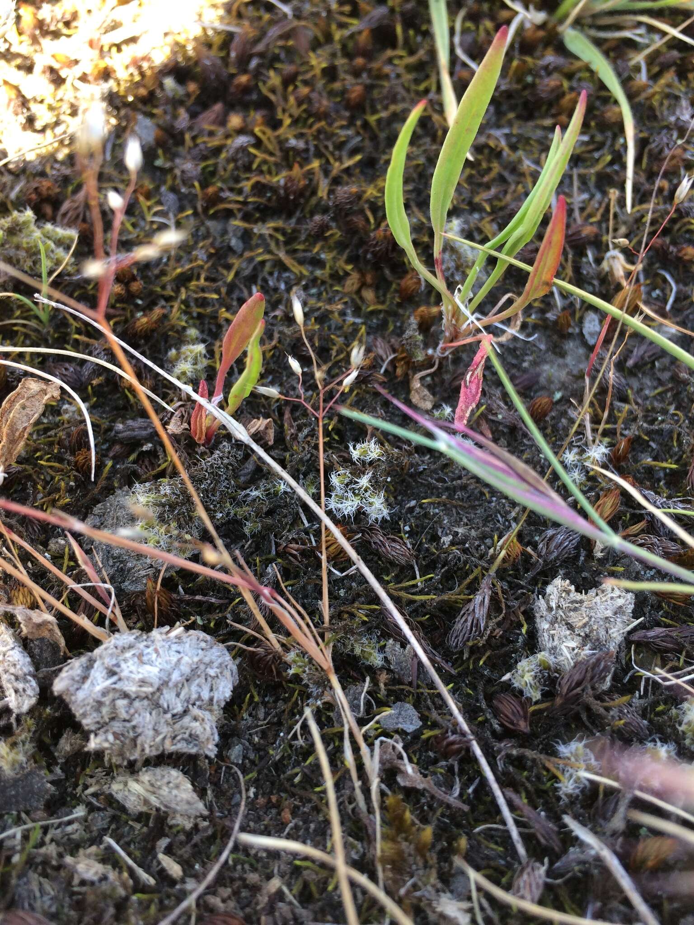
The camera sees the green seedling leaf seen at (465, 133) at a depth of 6.6 centimeters.
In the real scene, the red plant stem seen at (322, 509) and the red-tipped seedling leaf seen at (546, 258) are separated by 2.6 centimeters, point to point.
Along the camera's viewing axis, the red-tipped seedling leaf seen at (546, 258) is 6.4 centimeters out.
